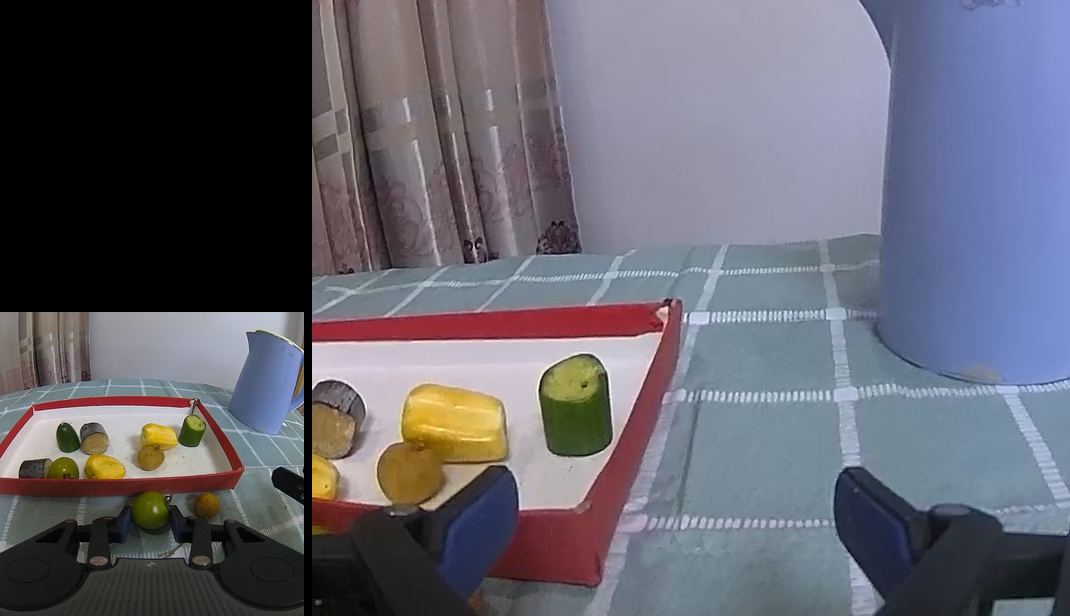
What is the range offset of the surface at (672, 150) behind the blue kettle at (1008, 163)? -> 96.2cm
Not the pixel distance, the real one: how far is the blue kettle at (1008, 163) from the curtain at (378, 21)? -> 90.6cm
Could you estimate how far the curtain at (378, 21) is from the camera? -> 84.7cm
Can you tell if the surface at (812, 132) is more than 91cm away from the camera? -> yes
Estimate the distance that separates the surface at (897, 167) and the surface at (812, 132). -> 83.5cm
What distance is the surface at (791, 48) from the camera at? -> 110.6cm
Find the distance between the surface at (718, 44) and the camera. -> 115.1cm
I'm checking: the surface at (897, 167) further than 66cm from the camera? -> no
